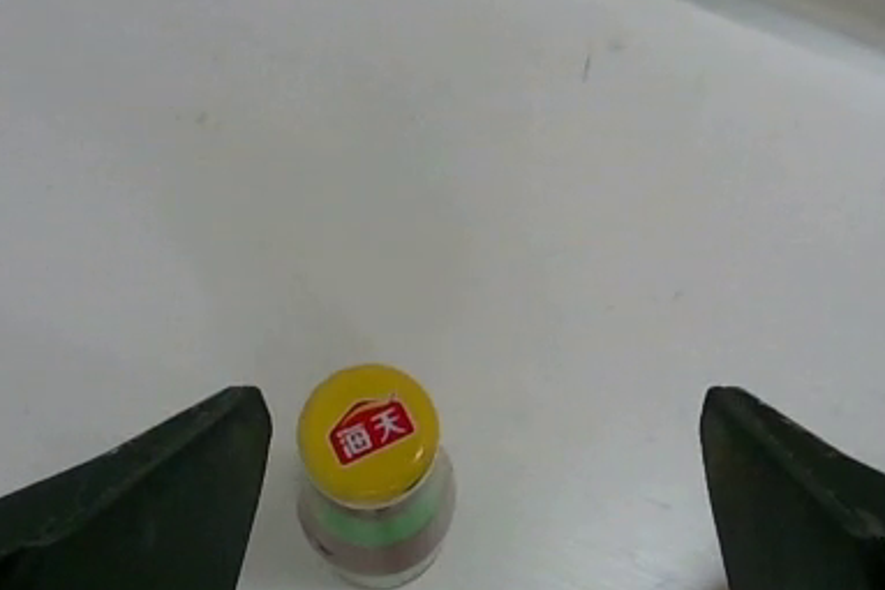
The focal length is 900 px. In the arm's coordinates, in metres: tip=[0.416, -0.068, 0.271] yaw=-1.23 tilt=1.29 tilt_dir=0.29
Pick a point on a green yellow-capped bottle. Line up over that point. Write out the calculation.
Green yellow-capped bottle: at (368, 447)
Going straight down, the gripper lands at: (422, 541)
Gap right in the image ≈ -0.019 m
Gap up in the image ≈ 0.008 m
Image right, in the arm's axes = (cos(yaw), sin(yaw)) = (cos(-1.23), sin(-1.23)) = (0.334, -0.942)
Image up, in the arm's axes = (-sin(yaw), cos(yaw)) = (0.942, 0.334)
Move = gap right × image right + gap up × image up = -0.019 × (0.334, -0.942) + 0.008 × (0.942, 0.334) = (0.001, 0.021) m
Goal = tip + move = (0.416, -0.068) + (0.001, 0.021) = (0.417, -0.047) m
Distance to move = √(0.001² + 0.021²) = 0.021 m
Lined up to begin with (within 0.02 m)? 0.021 ≥ 0.02, so no
